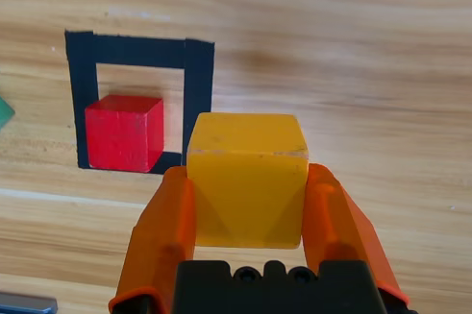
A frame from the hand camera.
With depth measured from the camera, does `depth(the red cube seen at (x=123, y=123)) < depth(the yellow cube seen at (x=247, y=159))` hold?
No

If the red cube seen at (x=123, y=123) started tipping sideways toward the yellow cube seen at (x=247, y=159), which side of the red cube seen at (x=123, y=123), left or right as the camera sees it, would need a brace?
Right

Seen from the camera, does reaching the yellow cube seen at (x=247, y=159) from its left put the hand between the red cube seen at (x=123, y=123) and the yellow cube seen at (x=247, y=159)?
Yes

